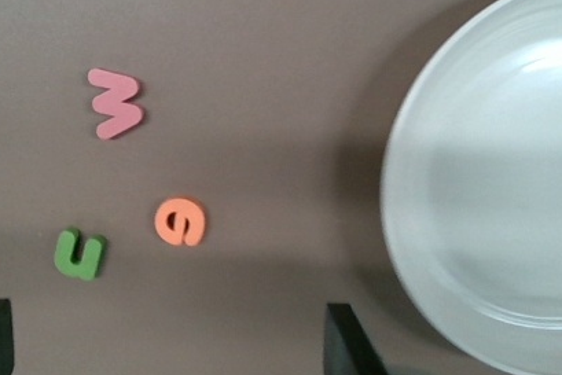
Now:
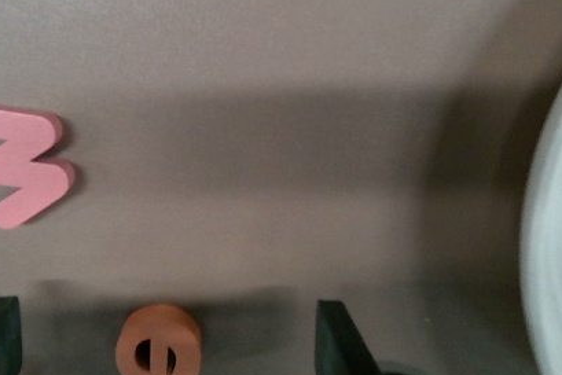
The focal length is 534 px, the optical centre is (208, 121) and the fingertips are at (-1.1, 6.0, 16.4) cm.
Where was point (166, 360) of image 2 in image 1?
[184, 225]
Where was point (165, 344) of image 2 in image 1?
[184, 216]
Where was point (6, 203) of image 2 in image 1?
[104, 125]
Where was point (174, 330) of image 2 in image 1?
[191, 209]
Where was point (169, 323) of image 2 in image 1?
[189, 203]
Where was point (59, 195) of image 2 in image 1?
[134, 123]
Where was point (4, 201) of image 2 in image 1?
[103, 123]
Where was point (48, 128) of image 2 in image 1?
[133, 84]
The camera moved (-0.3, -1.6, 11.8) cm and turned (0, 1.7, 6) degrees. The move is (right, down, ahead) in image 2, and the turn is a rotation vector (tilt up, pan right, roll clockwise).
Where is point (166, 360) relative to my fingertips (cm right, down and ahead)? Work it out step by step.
In image 1: (184, 225)
Lens distortion: small
Without the rotation = (184, 225) rotated by (0, -1.7, -6) degrees = (179, 228)
Parallax in y = 228 - 360 = -132 px
Pixels from centre = 228 - 121 = 107 px
Depth = (focal length * move down - pixels from centre * move ahead) / parallax = (534 * (-1.6) - 107 * 11.8) / (-132) = (-854.4 - 1262.6) / (-132) = -2117 / (-132) = 16.0 cm
Right of the camera = (x - centre x) * depth / focal length = (166 - 208) * 16.0 / 534 = -1.3 cm
Down from the camera = (y - centre y) * depth / focal length = (360 - 121) * 16.0 / 534 = 7.2 cm
From the fingertips = (right, down, depth) - fingertips = (-1.3, 7.2, 16.0) - (-1.1, 6.0, 16.4) = (-0.2, 1.2, -0.4) cm
Would the fingertips close on that exact spot? maybe
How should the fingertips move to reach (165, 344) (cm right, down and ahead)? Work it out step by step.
In image 1: (184, 216)
Lens distortion: small
Without the rotation = (184, 216) rotated by (0, -1.7, -6) degrees = (178, 219)
Parallax in y = 219 - 344 = -125 px
Pixels from centre = 219 - 121 = 98 px
Depth = (focal length * move down - pixels from centre * move ahead) / parallax = (534 * (-1.6) - 98 * 11.8) / (-125) = (-854.4 - 1156.4) / (-125) = -2010.8 / (-125) = 16.1 cm
Right of the camera = (x - centre x) * depth / focal length = (165 - 208) * 16.1 / 534 = -1.3 cm
Down from the camera = (y - centre y) * depth / focal length = (344 - 121) * 16.1 / 534 = 6.7 cm
From the fingertips = (right, down, depth) - fingertips = (-1.3, 6.7, 16.1) - (-1.1, 6.0, 16.4) = (-0.2, 0.7, -0.3) cm
Would the fingertips close on that exact spot? yes
